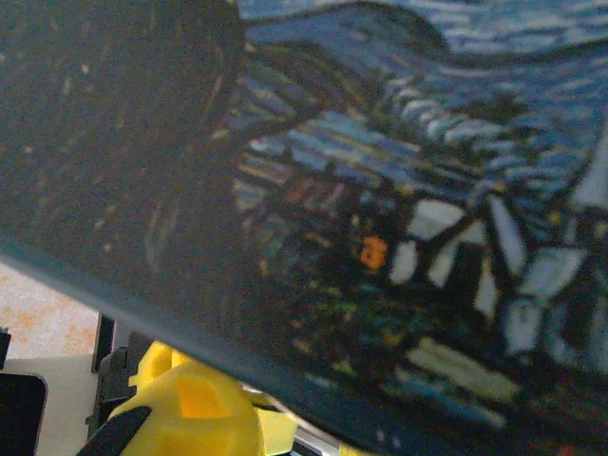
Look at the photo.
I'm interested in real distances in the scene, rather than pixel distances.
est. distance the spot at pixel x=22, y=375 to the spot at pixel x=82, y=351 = 22 inches
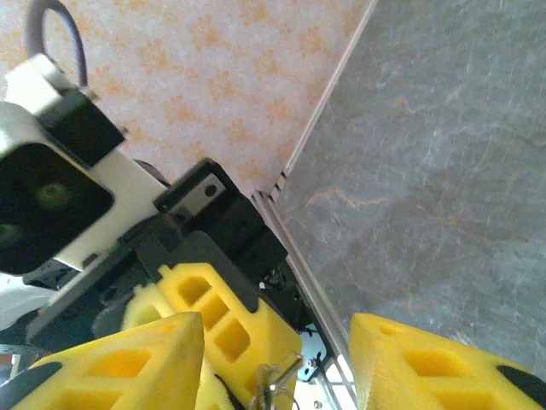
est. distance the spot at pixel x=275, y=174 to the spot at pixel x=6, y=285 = 21 inches
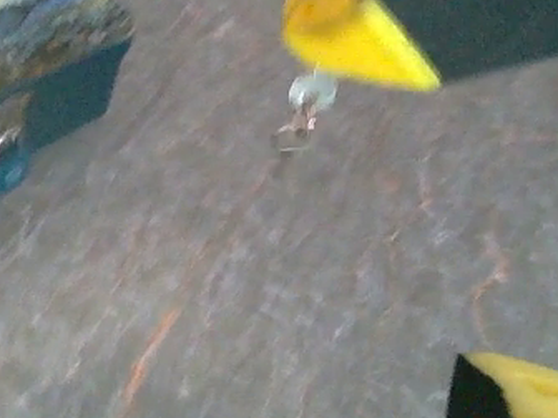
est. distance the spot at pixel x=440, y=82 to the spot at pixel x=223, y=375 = 9 inches
